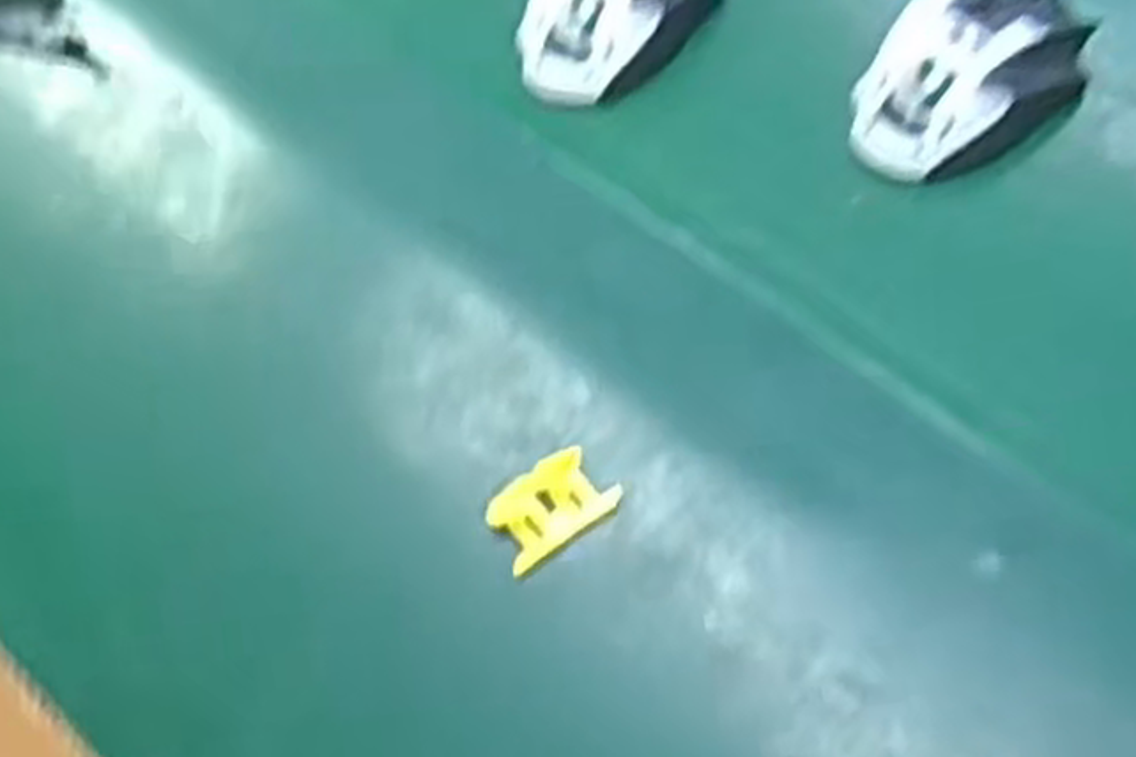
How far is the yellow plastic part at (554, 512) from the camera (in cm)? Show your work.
Endpoints: (512, 571), (623, 492)
Physical size ≈ 4.8 cm
Size in pixels = √((623 − 512)² + (571 − 492)²) = 136 px
Focal length ≈ 1400 px
Distance = focal length × physical size ÷ size in pixels = 1400 × 4.8 ÷ 136 = 49.4 cm
